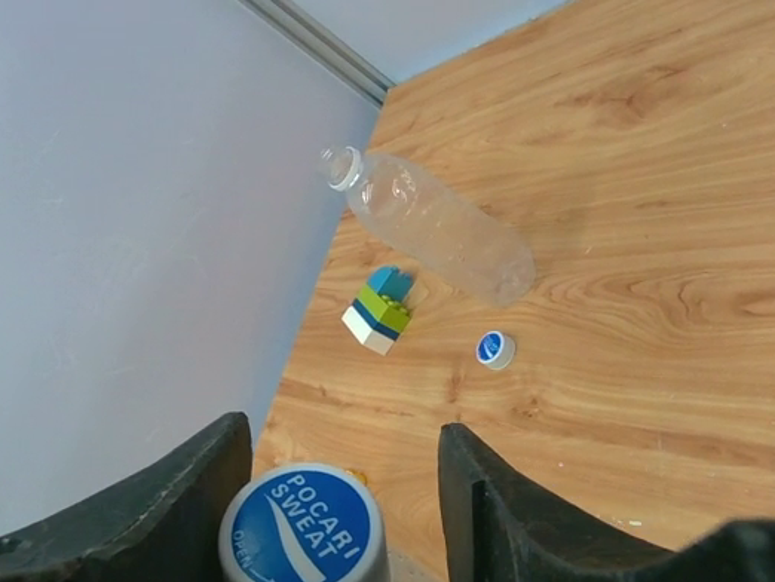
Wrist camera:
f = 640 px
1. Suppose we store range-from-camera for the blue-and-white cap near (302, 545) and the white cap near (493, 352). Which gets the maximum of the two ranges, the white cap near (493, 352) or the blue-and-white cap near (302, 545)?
the white cap
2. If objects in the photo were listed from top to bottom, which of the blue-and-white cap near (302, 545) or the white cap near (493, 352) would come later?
the blue-and-white cap
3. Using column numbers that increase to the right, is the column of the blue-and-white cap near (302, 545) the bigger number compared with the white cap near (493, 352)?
no
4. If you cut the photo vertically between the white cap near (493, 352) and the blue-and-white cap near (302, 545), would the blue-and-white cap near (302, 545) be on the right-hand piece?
no
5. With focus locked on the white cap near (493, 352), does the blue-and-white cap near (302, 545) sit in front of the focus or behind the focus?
in front of the focus
